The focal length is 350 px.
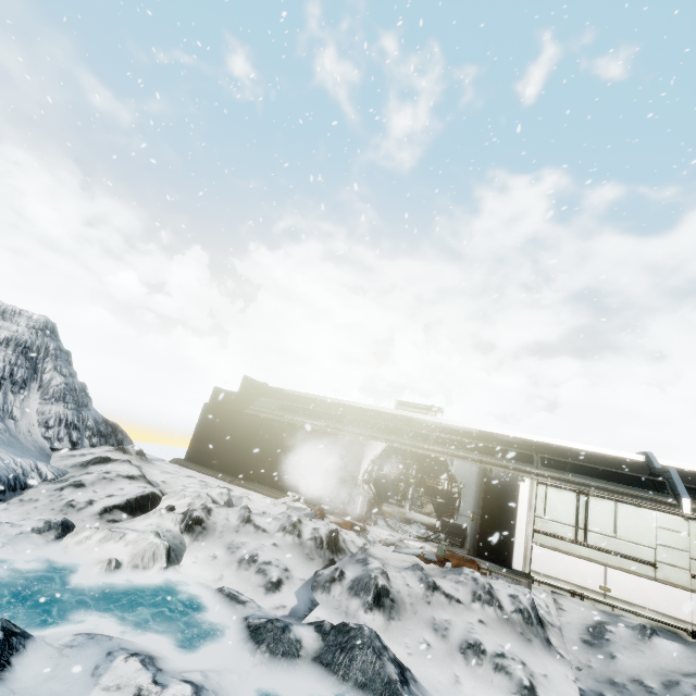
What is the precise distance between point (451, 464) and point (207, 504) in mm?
7527

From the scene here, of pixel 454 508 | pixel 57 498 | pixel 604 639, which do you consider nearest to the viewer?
pixel 604 639

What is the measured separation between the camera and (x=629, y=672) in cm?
661

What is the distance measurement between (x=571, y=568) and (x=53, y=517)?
13.7 m

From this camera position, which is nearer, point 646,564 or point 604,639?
point 604,639

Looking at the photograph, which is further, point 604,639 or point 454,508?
point 454,508

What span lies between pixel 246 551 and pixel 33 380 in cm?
1197

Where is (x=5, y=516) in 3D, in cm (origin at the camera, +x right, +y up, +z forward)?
(-804, -395, 818)

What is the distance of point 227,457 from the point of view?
50.6ft

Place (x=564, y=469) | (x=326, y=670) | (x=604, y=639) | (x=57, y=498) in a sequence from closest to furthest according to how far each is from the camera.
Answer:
(x=326, y=670)
(x=604, y=639)
(x=57, y=498)
(x=564, y=469)

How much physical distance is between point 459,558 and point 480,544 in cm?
122

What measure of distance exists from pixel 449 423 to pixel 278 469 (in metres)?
7.64

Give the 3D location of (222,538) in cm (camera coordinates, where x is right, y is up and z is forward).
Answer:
(-314, -477, 870)

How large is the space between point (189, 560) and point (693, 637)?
489 inches

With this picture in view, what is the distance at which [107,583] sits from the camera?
660 centimetres

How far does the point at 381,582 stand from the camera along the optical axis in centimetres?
741

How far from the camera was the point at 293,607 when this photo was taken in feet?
22.9

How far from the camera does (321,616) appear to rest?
7.00 m

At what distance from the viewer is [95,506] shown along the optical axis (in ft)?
29.1

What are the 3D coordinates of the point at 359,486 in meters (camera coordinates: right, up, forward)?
(0.41, -4.98, 12.51)

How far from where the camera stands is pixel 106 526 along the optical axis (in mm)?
8289

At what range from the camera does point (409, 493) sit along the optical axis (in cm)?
1858

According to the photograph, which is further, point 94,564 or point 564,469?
point 564,469
